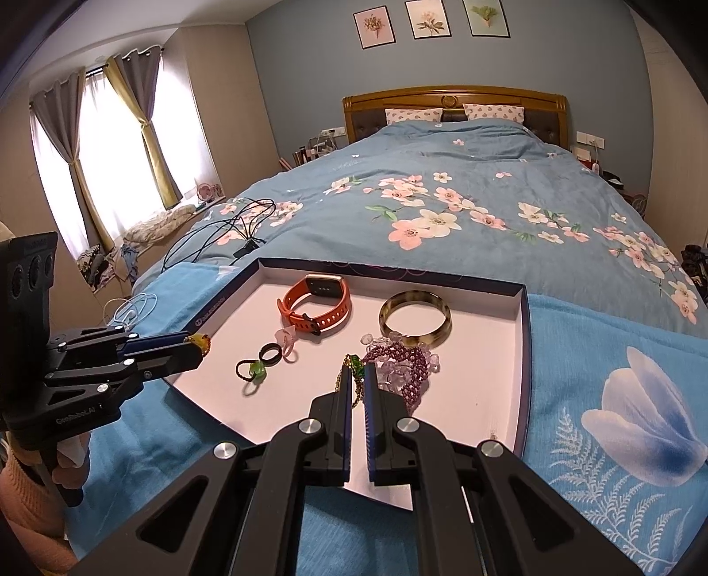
> Looking at this photo, what's the depth of the orange watch located at (319,301)? Round it. Don't use digits.
Eleven inches
> Estimate how far the spot at (348,250) lies from the spot at (532,291) in the physical scene. Round it. Don't use digits.
Twelve inches
> distance camera the spot at (188,172)
Round it. Don't use digits.
Eighty inches
> Is the shallow box tray located at (524,354) less than 16 inches from the camera? True or false?
True
